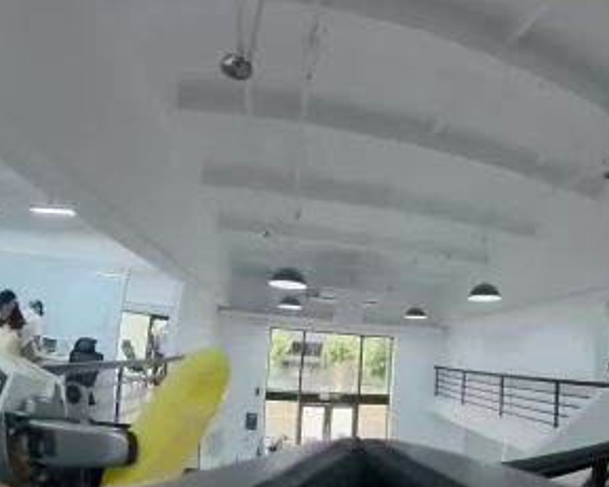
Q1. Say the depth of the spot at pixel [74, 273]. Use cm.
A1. 510.3

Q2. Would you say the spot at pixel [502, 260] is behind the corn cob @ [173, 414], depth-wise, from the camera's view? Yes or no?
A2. Yes.

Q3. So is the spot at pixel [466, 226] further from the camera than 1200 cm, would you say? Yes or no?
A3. No.

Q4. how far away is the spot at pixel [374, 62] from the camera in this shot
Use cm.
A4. 254.1

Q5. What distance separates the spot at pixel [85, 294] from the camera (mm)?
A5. 5040

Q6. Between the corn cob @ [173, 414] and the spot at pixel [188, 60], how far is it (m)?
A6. 3.299

